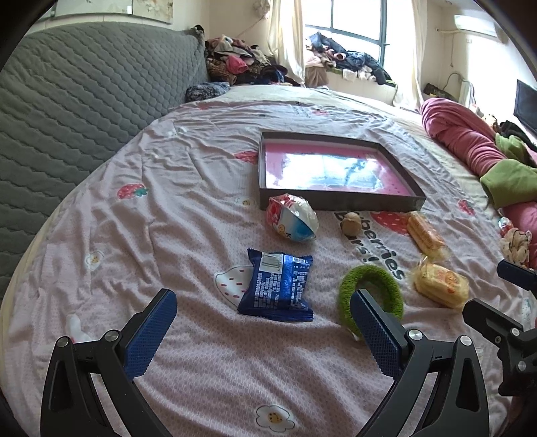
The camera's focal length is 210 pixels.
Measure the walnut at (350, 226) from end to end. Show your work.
Real span ~ 3.4 cm
Opposite edges: (349, 212), (352, 237)
Span in the image = sqrt((352 - 349)**2 + (237 - 212)**2) = 25 px
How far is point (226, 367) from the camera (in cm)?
14.5
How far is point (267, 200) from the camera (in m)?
0.295
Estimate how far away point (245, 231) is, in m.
0.263
